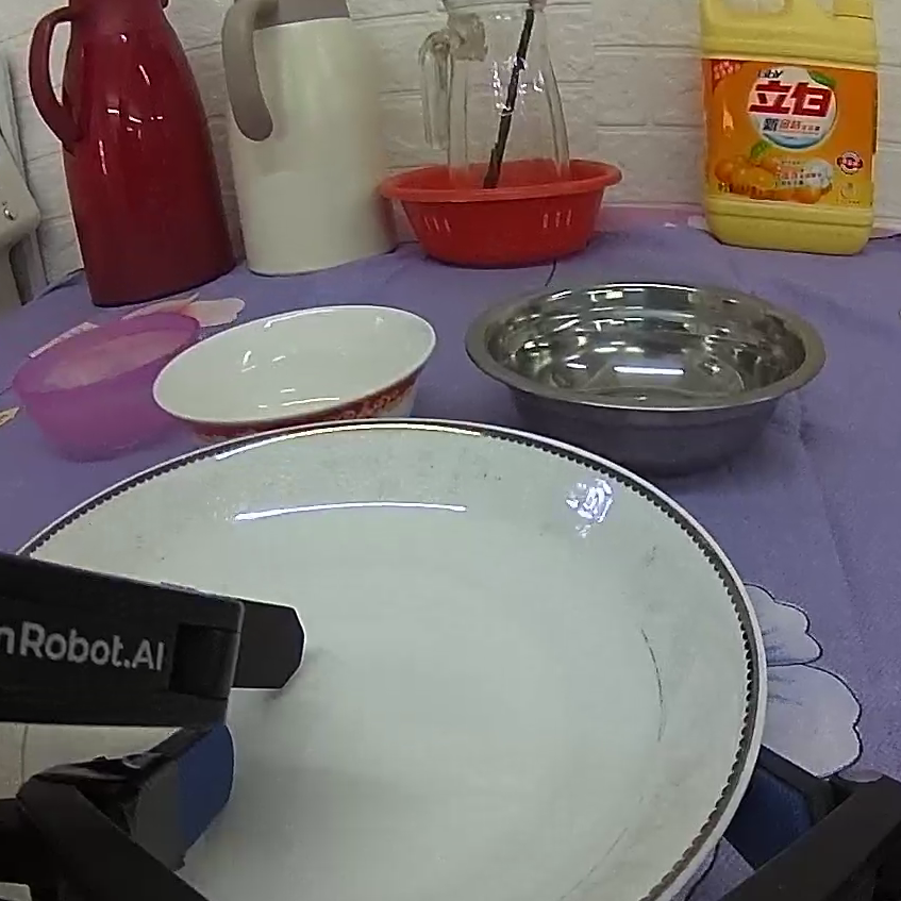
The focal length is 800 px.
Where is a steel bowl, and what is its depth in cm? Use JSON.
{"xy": [653, 376], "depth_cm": 33.6}
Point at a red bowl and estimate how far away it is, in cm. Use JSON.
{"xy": [540, 217], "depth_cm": 52.6}
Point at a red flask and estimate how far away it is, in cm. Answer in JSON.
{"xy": [133, 126], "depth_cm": 54.4}
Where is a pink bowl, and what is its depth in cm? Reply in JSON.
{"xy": [85, 404], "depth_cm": 32.4}
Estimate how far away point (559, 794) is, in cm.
13.5
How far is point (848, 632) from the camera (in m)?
0.216
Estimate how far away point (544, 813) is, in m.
0.133
